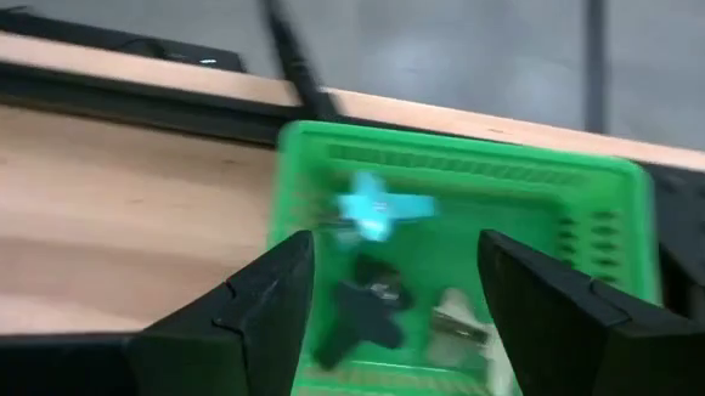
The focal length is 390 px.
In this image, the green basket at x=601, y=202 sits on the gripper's right.
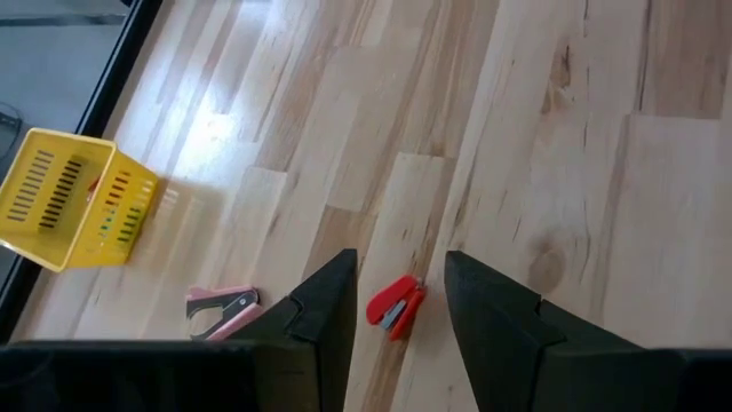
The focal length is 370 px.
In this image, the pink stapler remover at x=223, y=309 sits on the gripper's left.
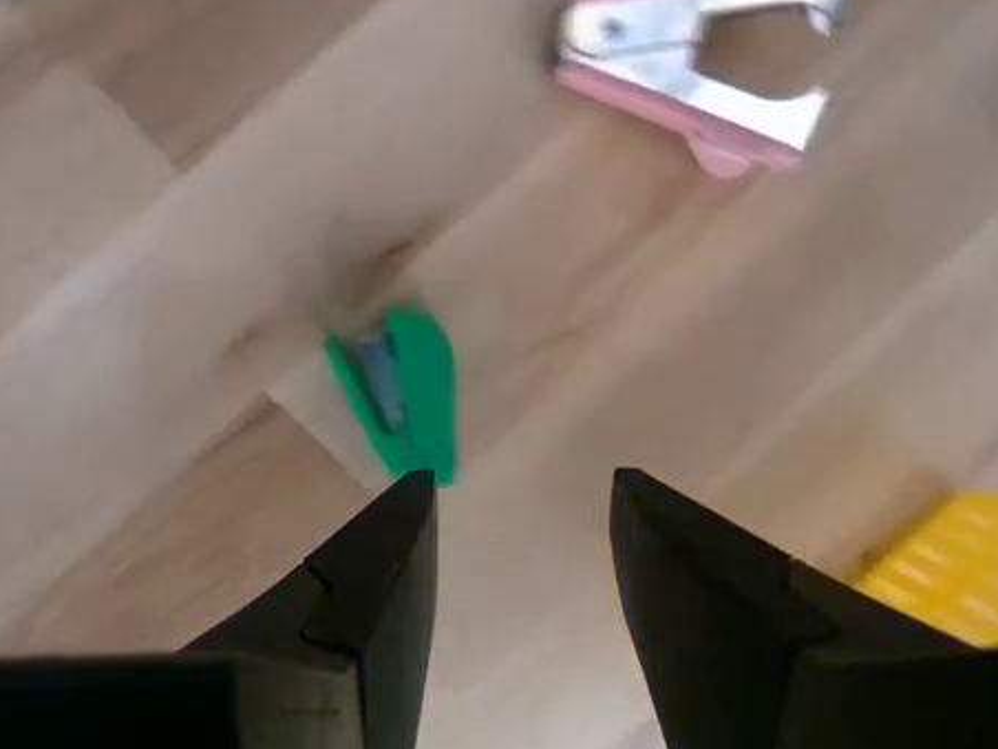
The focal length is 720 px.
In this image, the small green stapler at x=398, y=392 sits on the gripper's left.
